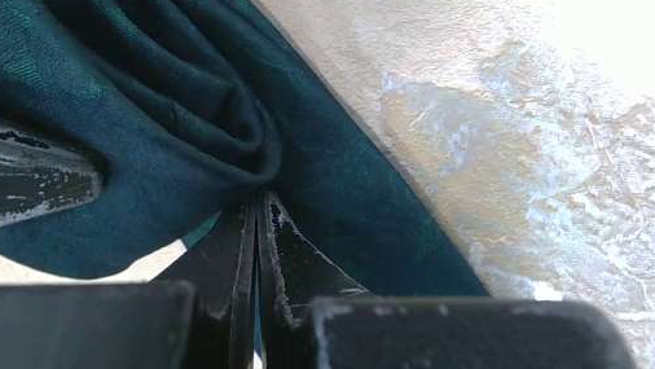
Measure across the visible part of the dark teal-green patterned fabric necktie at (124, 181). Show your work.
Real span ≈ 8.6 cm
Opposite edges: (35, 267), (279, 33)
Span in the image = √((279 - 35)² + (267 - 33)²) = 338 px
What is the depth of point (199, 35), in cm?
13.2
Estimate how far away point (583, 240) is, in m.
0.12
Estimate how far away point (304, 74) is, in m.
0.14
